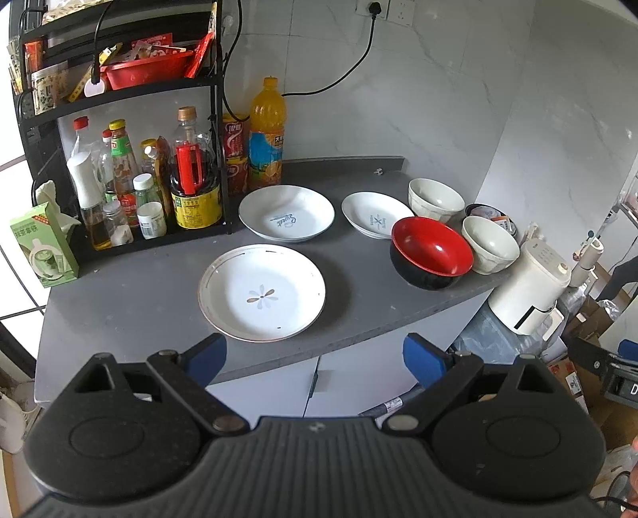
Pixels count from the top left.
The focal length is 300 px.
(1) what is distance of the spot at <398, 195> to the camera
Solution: The depth is 81.5 cm.
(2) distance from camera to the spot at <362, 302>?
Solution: About 51.9 cm from the camera.
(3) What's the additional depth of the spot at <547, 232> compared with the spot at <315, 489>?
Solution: by 89.8 cm
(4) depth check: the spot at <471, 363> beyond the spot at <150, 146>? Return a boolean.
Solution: false
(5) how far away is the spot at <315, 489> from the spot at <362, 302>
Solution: ~48.6 cm
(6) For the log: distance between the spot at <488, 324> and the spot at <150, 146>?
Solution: Approximately 104.9 cm.
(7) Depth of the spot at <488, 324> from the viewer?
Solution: I'd estimate 85.3 cm.
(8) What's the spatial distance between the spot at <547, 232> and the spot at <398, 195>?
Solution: ~72.6 cm
